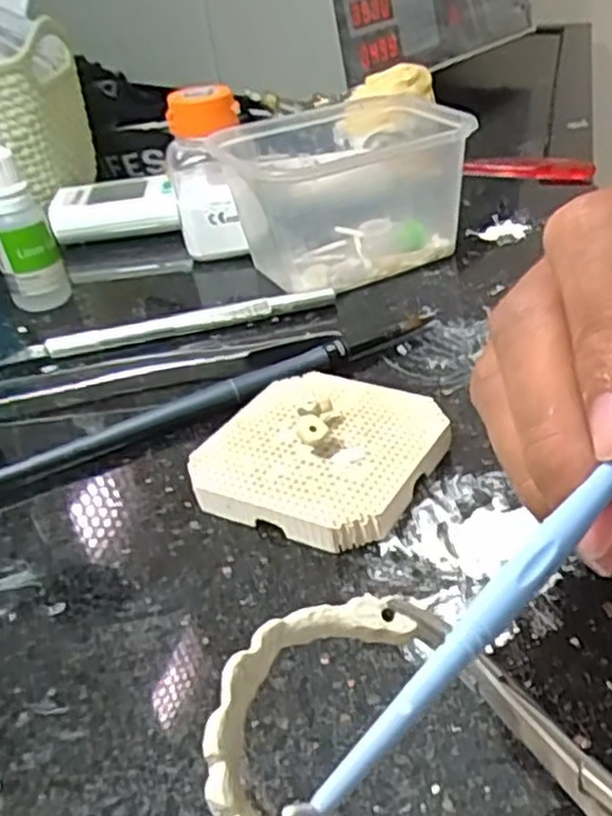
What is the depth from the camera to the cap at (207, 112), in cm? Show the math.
Edges: (165, 112), (239, 112)
Actual size across the line of sight ≈ 3.3 cm
Size in pixels = 239 − 165 = 74 px
Focal length ≈ 760 px
Depth = focal length × actual size / size in pixels = 760 × 3.3 / 74 = 33.9 cm
